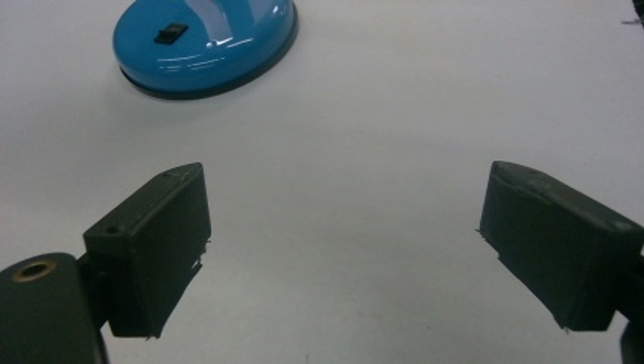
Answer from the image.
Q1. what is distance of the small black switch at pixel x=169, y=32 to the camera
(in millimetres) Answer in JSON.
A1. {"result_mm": 225}

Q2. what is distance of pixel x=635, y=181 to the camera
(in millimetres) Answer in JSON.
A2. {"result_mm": 158}

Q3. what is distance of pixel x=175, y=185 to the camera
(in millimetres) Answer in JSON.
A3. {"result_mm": 82}

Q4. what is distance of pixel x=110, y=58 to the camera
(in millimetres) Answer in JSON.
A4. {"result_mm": 267}

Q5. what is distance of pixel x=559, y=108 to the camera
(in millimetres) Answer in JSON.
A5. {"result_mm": 187}

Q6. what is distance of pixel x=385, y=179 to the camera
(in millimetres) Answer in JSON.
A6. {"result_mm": 175}

